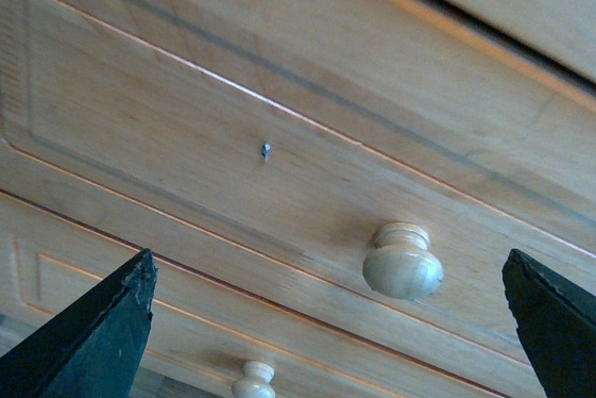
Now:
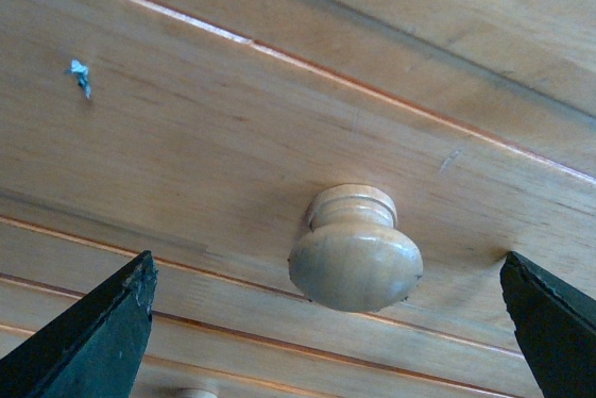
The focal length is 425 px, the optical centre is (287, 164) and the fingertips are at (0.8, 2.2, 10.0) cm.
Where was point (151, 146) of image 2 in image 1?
[290, 188]
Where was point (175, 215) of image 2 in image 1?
[291, 229]
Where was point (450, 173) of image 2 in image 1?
[464, 223]
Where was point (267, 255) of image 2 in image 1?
[342, 261]
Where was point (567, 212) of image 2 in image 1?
[537, 254]
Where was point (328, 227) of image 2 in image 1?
[390, 246]
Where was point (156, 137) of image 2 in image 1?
[294, 184]
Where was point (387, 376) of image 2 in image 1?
[410, 366]
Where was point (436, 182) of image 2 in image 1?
[455, 227]
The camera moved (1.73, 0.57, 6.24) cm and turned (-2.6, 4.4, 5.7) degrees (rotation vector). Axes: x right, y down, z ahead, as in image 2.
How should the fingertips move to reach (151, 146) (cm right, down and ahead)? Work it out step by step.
Match in image 1: (290, 188)
Lens distortion: small
With the camera's turn undone = (290, 188) rotated by (2.6, -4.4, -5.7) degrees = (259, 170)
Parallax in x = 259 - 151 = 108 px
Pixels from centre = 259 - 287 = -28 px
Depth = (focal length × move right - pixels from centre × move ahead) / parallax = (425 × 1.73 - (-28) × 6.24) / 108 = (735.25 - (-174.72)) / 108 = 909.97 / 108 = 8.4 cm
Right of the camera = (x - centre x) × depth / focal length = (151 - 287) × 8.4 / 425 = -2.7 cm
Down from the camera = (y - centre y) × depth / focal length = (146 - 164) × 8.4 / 425 = -0.4 cm
Offset = (right, down, depth) - fingertips = (-2.7, -0.4, 8.4) - (0.8, 2.2, 10.0) = (-3.5, -2.6, -1.6) cm
Between the fingers? no
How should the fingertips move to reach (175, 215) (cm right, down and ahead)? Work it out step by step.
Match in image 1: (291, 229)
Lens distortion: small
With the camera's turn undone = (291, 229) rotated by (2.6, -4.4, -5.7) degrees = (264, 210)
Parallax in x = 264 - 175 = 89 px
Pixels from centre = 264 - 287 = -23 px
Depth = (focal length × move right - pixels from centre × move ahead) / parallax = (425 × 1.73 - (-23) × 6.24) / 89 = (735.25 - (-143.52)) / 89 = 878.77 / 89 = 9.9 cm
Right of the camera = (x - centre x) × depth / focal length = (175 - 287) × 9.9 / 425 = -2.6 cm
Down from the camera = (y - centre y) × depth / focal length = (215 - 164) × 9.9 / 425 = 1.2 cm
Offset = (right, down, depth) - fingertips = (-2.6, 1.2, 9.9) - (0.8, 2.2, 10.0) = (-3.4, -1.0, -0.1) cm
Between the fingers? maybe
